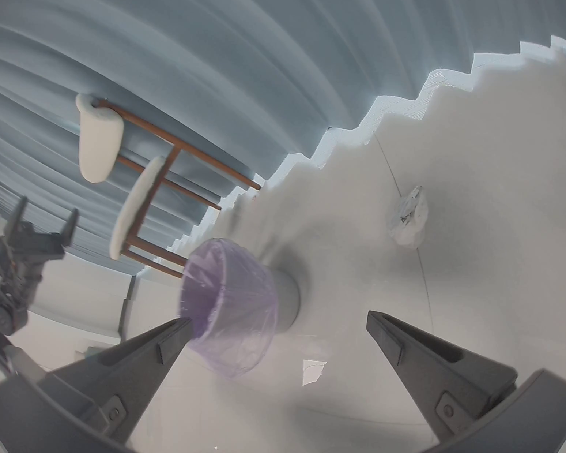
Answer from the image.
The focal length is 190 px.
What's farther from the viewpoint: the spot at pixel (231, 225) or the spot at pixel (315, 398)? Answer: The spot at pixel (231, 225).
Depth of the spot at pixel (429, 254) from the viewer? Answer in m. Answer: 0.300 metres.
Estimate the camera's range to the spot at pixel (343, 262). Answer in m. Answer: 0.429 metres.
From the camera, how far is the spot at pixel (280, 147)? Answer in m. Answer: 0.698 metres.
What's nearer the camera in this picture, the spot at pixel (455, 195) or the spot at pixel (193, 82)? Answer: The spot at pixel (455, 195).
